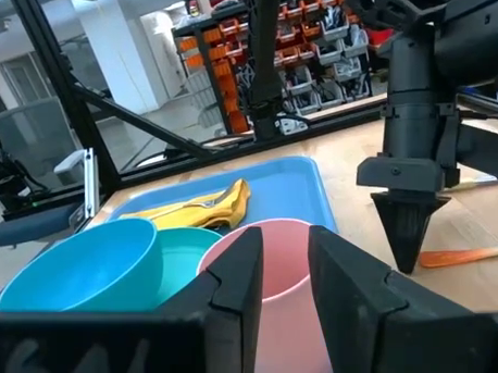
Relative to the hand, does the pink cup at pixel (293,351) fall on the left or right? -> Confirmed: right.
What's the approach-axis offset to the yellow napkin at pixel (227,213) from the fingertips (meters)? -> 0.307 meters ahead.
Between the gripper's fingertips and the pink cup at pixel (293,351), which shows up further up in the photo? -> In the photo, the gripper's fingertips appear further up.
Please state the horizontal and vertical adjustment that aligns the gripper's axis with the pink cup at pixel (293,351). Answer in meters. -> Go 0.014 meters to the right and 0.102 meters down.
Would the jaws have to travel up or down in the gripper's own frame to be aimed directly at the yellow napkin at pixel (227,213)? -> You'd move down.
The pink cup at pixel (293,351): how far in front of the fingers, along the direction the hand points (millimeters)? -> Approximately 52 millimeters.
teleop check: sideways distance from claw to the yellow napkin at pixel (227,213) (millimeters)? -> About 38 millimeters to the left, I think.
